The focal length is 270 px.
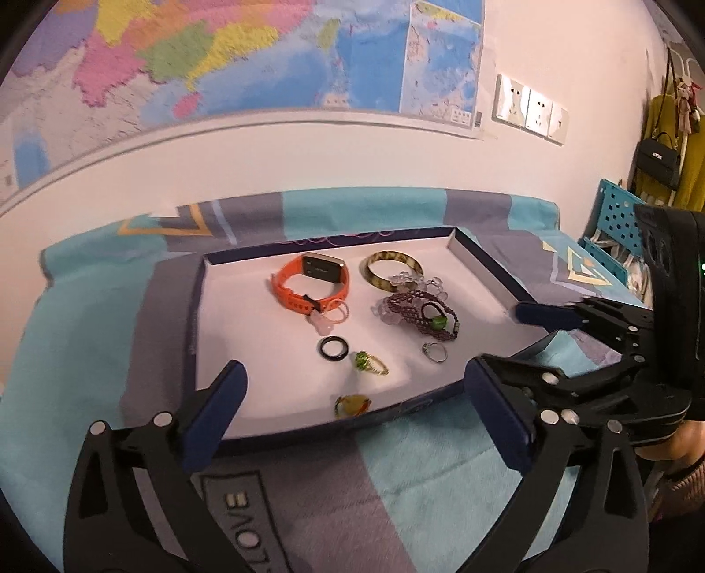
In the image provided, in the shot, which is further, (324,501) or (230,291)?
(230,291)

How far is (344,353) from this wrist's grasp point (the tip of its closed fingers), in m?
0.069

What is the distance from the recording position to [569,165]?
0.464 m

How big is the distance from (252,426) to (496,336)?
216 mm

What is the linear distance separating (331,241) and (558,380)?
237mm

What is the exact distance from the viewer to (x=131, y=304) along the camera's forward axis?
0.211m

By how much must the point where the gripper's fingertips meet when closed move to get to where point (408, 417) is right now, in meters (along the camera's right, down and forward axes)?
(0.036, 0.054, 0.033)

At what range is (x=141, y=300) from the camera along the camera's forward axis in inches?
8.59

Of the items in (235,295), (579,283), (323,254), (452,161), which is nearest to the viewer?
(235,295)

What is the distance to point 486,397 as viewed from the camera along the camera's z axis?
8.7cm

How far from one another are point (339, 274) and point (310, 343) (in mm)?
77

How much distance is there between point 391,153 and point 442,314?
0.811 ft

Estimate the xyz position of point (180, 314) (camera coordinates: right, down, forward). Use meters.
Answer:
(-0.160, 0.027, 0.210)

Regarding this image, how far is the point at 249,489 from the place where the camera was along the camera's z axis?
0.115 meters

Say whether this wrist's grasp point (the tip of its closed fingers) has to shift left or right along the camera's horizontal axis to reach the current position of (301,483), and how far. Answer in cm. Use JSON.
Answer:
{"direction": "left", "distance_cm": 3.1}

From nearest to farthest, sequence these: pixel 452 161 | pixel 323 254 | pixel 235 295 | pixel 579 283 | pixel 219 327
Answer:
pixel 219 327 < pixel 235 295 < pixel 323 254 < pixel 579 283 < pixel 452 161

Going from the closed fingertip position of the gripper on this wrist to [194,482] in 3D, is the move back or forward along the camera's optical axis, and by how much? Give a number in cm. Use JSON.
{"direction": "back", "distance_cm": 2.2}

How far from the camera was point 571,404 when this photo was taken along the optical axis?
0.262ft

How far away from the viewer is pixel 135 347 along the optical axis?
17.4 cm

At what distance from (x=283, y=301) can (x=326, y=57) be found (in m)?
0.290

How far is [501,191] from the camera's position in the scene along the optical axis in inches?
17.78

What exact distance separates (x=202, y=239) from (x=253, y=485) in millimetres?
301

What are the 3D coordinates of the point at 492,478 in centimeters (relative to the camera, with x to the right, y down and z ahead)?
(9.0, 12.6, 12.6)

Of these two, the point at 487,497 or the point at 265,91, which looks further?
the point at 265,91

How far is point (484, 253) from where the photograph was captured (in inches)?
11.18

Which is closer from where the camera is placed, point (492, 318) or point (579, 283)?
point (492, 318)

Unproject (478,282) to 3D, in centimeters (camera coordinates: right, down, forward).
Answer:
(14.1, -0.3, 28.8)
